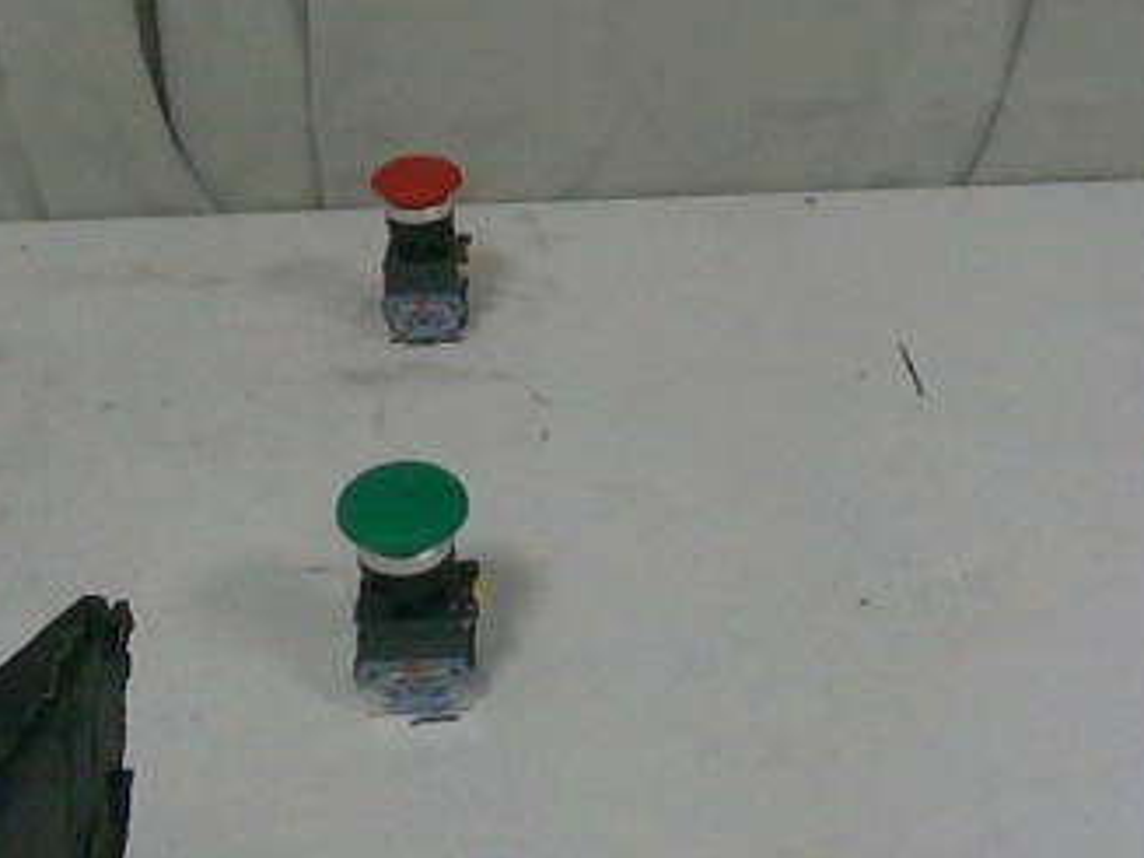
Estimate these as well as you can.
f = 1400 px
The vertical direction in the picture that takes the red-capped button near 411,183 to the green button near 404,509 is down.
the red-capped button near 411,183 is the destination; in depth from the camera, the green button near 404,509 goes farther
